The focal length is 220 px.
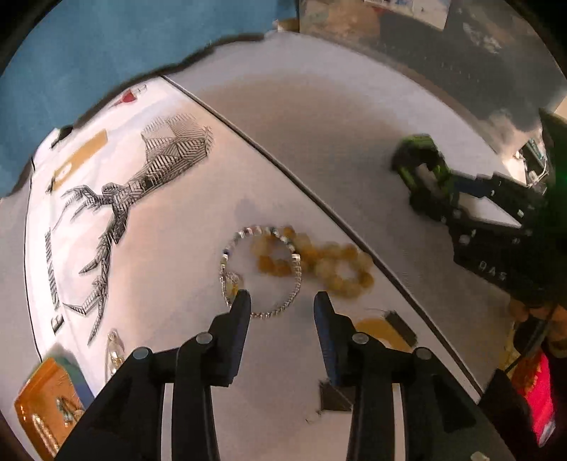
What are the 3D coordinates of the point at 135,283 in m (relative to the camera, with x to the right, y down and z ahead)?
(-0.106, 0.031, 0.130)

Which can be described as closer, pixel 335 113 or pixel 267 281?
pixel 267 281

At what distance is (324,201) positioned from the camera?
0.526 feet

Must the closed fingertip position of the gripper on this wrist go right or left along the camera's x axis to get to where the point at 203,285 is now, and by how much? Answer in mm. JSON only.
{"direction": "left", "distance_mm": 50}

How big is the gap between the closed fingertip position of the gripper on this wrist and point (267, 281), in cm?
1.4

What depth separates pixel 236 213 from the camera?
0.505ft

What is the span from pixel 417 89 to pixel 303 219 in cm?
34.1

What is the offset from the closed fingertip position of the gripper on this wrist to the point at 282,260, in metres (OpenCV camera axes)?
(0.001, -0.022, 0.008)

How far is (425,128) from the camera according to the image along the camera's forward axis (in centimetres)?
20.9

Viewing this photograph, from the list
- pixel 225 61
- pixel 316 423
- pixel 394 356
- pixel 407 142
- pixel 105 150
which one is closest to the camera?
pixel 394 356

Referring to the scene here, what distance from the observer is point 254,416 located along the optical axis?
0.10 meters

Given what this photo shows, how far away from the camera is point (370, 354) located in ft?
0.22

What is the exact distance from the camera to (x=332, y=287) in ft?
0.43

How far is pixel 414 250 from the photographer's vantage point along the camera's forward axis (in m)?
0.15

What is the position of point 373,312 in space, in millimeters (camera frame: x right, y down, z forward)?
(60, 47, 129)

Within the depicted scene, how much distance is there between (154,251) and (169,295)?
0.04 metres

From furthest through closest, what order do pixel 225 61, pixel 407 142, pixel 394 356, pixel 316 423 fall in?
pixel 225 61, pixel 407 142, pixel 316 423, pixel 394 356

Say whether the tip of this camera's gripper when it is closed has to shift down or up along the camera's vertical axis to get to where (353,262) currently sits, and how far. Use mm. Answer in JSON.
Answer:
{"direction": "up", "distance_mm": 21}

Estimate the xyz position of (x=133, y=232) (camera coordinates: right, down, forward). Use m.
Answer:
(-0.119, -0.006, 0.146)

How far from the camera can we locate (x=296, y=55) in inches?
11.23

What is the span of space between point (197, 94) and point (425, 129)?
30.0cm

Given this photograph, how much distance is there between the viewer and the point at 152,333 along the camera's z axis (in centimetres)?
11.7

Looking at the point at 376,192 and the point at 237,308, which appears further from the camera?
the point at 376,192

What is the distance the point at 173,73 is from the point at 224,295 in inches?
15.36

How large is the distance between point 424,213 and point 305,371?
0.516 ft

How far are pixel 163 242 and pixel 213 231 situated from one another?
0.04 meters

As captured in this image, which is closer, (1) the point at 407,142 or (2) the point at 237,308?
(2) the point at 237,308
